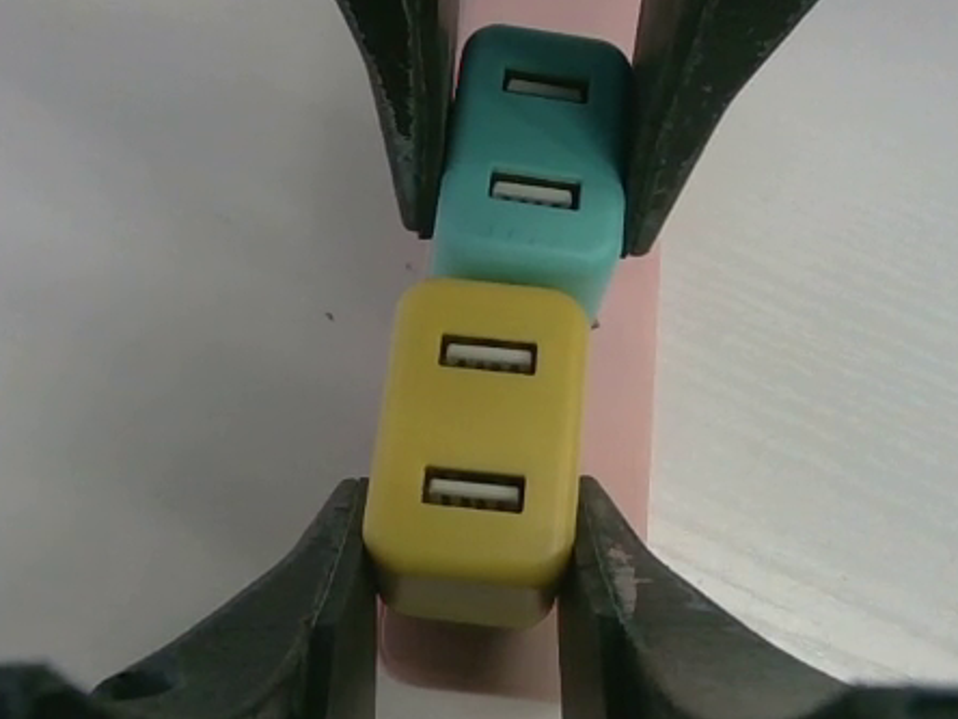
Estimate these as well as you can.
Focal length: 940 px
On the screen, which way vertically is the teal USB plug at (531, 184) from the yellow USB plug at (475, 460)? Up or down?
Up

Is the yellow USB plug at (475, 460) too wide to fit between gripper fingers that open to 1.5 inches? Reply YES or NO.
NO

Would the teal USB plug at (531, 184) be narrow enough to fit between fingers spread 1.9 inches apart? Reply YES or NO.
YES

